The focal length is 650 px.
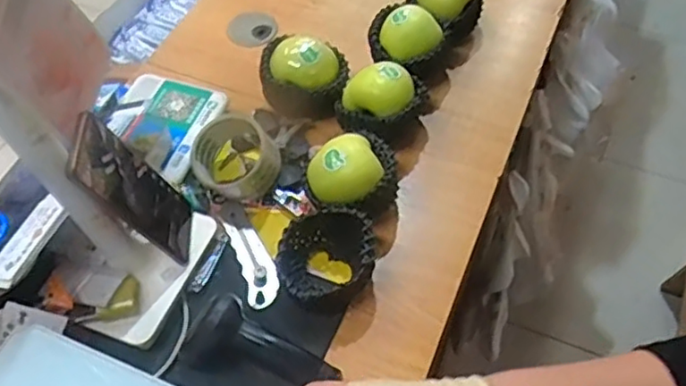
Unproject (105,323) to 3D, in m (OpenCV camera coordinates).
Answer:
(-0.223, 0.122, 0.608)

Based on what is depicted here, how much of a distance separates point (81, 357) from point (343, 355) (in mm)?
236

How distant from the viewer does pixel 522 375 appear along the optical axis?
329 mm

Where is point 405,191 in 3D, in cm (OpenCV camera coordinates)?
(7.0, -0.1, 72.0)

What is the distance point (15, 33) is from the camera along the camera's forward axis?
463mm

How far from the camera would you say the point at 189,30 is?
899 mm

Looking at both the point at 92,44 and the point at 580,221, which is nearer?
the point at 92,44

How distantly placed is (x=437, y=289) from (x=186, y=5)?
59.0 centimetres

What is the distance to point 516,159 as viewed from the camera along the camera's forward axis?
3.051 feet

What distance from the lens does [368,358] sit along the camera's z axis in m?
0.618

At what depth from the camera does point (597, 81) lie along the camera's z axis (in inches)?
41.66

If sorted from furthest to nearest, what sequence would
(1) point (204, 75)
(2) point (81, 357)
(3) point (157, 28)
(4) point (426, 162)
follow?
(3) point (157, 28)
(1) point (204, 75)
(4) point (426, 162)
(2) point (81, 357)

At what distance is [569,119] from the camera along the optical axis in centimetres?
103.7

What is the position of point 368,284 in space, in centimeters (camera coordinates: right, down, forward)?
(2.6, 9.3, 65.8)

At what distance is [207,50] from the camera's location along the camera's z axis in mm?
861

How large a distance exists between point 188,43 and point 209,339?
0.476m

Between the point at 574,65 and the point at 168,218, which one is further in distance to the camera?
the point at 574,65

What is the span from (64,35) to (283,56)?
0.276m

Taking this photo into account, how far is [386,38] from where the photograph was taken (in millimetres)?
777

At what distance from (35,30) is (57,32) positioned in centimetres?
2.7

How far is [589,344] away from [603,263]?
0.240m

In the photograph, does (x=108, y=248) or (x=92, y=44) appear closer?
(x=92, y=44)

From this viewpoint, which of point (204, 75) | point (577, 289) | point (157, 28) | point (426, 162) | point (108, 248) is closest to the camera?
point (108, 248)
